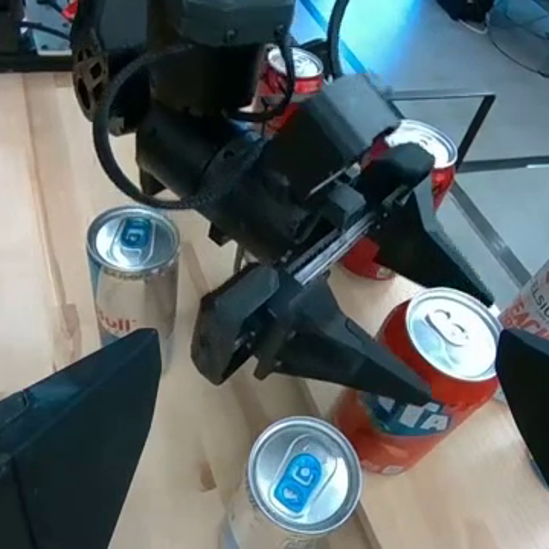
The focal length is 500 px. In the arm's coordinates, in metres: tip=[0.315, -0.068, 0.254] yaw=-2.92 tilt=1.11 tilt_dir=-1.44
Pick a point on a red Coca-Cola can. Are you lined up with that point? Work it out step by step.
Red Coca-Cola can: pixel (308, 67)
Going straight down, the gripper lands at: (262, 528)
Error right in the image ~ 0.026 m
Error up in the image ~ 0.405 m
Image right, in the arm's axes = (cos(yaw), sin(yaw)) = (cos(-2.92), sin(-2.92)) = (-0.976, -0.220)
Image up, in the arm's axes = (-sin(yaw), cos(yaw)) = (0.220, -0.976)
Move = error right * image right + error up * image up = 0.026 * (-0.976, -0.220) + 0.405 * (0.220, -0.976) = (0.064, -0.401) m
Goal = tip + move = (0.315, -0.068) + (0.064, -0.401) = (0.379, -0.469) m
Length of the move = sqrt(0.064**2 + (-0.401)**2) = 0.406 m
Lined up (within 0.02 m)? 0.406 >= 0.02, so no
